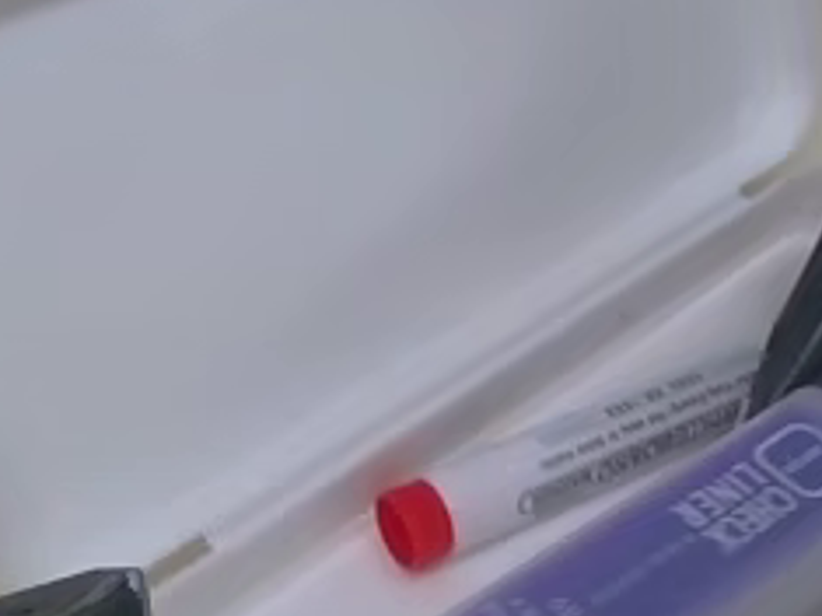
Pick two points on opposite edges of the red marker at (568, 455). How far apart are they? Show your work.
Real span ≈ 1.4 cm
Edges: (553, 420), (586, 497)
Apparent span = sqrt((586 - 553)^2 + (497 - 420)^2) = 84 px
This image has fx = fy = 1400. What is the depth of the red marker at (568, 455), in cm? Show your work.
Distance = focal length * real span / apparent span = 1400 * 1.4 / 84 = 23.3 cm
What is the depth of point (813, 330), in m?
0.21
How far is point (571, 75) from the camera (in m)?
0.24
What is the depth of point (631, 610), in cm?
18.0
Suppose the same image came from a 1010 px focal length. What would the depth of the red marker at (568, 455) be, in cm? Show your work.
Distance = focal length * real span / apparent span = 1010 * 1.4 / 84 = 16.8 cm
